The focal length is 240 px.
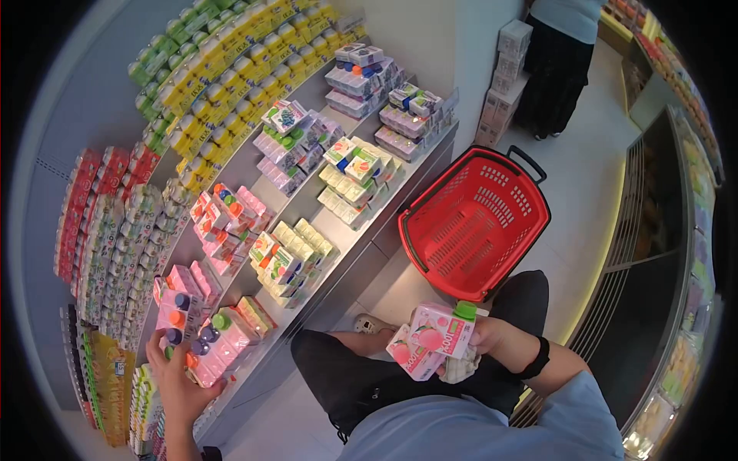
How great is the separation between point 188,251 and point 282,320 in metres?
0.357

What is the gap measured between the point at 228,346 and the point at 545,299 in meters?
0.711

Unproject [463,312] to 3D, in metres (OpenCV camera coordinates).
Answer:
(0.104, 0.081, 0.245)

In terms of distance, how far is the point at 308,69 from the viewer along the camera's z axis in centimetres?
50.3

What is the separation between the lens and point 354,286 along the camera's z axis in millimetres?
1021

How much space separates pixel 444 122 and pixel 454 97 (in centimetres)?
9.6

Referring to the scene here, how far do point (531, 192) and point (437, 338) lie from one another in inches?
27.12

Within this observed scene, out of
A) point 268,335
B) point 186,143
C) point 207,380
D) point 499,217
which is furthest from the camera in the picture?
point 499,217

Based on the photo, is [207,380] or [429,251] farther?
[429,251]

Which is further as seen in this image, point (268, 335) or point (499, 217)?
point (499, 217)

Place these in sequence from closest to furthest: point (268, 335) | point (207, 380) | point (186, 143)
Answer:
point (207, 380), point (186, 143), point (268, 335)

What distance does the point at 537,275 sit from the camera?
52.9cm

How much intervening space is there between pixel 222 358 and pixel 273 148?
1.469 ft

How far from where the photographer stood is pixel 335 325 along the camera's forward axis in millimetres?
1032

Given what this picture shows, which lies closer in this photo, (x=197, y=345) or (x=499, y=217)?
(x=197, y=345)

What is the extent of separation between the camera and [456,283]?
0.965 m

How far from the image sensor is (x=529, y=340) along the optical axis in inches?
11.18

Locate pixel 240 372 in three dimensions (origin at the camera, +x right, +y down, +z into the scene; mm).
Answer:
(-428, 435, 605)

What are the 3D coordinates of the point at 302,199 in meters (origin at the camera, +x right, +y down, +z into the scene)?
(-0.184, -0.111, 0.619)

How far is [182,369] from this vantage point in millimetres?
238

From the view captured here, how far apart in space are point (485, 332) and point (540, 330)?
38.8 centimetres

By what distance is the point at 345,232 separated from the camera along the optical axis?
64.1 cm

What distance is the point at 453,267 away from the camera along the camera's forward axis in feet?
3.313
